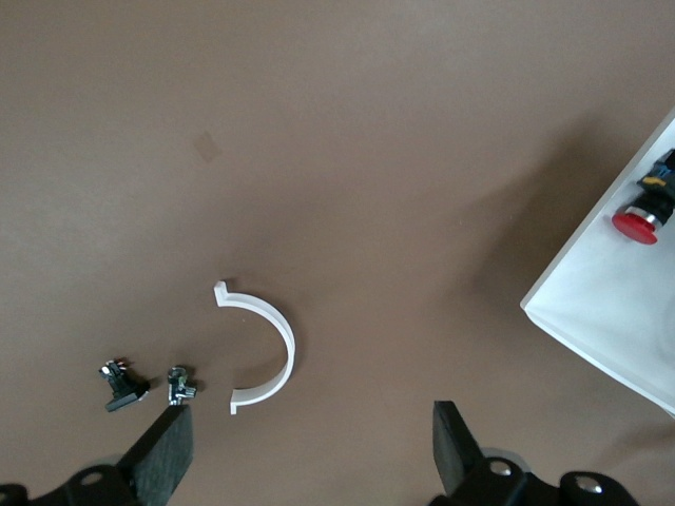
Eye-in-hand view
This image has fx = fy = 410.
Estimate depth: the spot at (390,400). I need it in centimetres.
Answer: 59.3
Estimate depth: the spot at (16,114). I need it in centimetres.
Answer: 45.0
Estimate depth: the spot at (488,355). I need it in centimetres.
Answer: 57.2
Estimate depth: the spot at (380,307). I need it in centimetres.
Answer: 54.2
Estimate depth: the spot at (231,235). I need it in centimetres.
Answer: 50.4
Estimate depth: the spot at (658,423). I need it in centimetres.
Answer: 62.0
